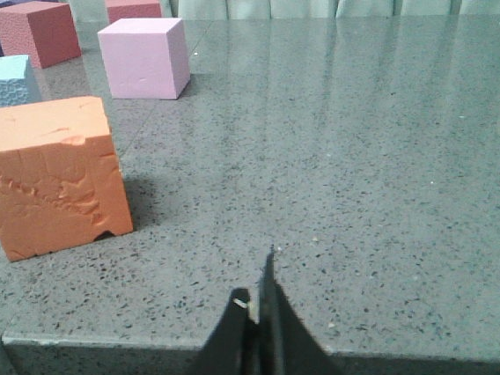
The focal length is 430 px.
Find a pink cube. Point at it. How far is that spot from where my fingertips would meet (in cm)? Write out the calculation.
Where the fingertips would meet: pixel (260, 320), depth ≈ 11.7 cm
Pink cube: pixel (143, 57), depth ≈ 39.0 cm
Forward = object depth − fingertip depth = 39.0 − 11.7 = 27.3 cm
Right of the fingertips ≈ -9.9 cm
Down from the fingertips ≈ -16.0 cm
Total distance = √(forward² + right² + down²) = √(27.3² + (-9.9)² + (-16.0)²) = 33.2 cm
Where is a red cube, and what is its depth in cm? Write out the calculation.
Location: (37, 30)
Opposite edges: (0, 44), (73, 24)
Span in the image = √((73 − 0)² + (44 − 24)²) = 76 px
Actual span ≈ 8.6 cm
Distance = focal length × actual span / span in the image = 430 × 8.6 / 76 = 48.7 cm
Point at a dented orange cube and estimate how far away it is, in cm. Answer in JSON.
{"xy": [51, 176], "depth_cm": 20.7}
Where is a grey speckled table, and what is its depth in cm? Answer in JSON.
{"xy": [367, 176], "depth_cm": 28.1}
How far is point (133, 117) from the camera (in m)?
0.38
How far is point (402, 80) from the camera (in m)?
0.43
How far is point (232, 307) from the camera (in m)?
0.10
